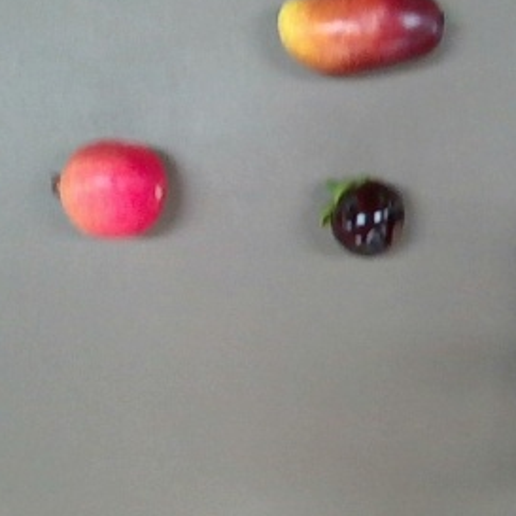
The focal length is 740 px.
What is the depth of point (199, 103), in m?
0.592
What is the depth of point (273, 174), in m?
0.602
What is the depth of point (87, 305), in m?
0.628
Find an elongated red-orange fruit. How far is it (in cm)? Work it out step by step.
Location: (375, 23)
Endpoints: (283, 45), (439, 6)
Size in pixels = √((439 - 283)² + (45 - 6)²) = 161 px
Real size ≈ 11.8 cm
Depth = focal length × real size / size in pixels = 740 × 11.8 / 161 = 54.2 cm
